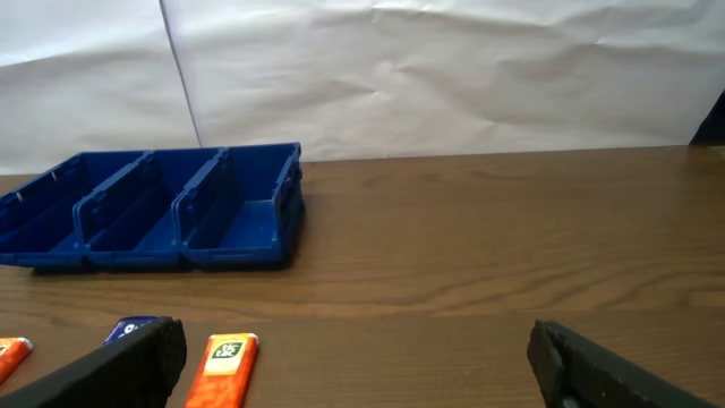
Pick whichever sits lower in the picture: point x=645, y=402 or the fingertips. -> In the picture, point x=645, y=402 appears lower than the fingertips.
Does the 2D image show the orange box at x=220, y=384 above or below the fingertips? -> The orange box at x=220, y=384 appears below the fingertips in the 2D image.
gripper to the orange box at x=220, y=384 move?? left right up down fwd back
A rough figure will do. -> 10cm to the left, 15cm down and 9cm forward in the hand's frame.
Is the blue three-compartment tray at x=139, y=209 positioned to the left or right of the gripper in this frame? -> Left, that's it.
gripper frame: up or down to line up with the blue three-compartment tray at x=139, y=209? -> In the gripper's own frame, the vertical direction toward the blue three-compartment tray at x=139, y=209 is down.
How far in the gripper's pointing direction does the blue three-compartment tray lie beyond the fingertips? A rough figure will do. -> About 30cm.
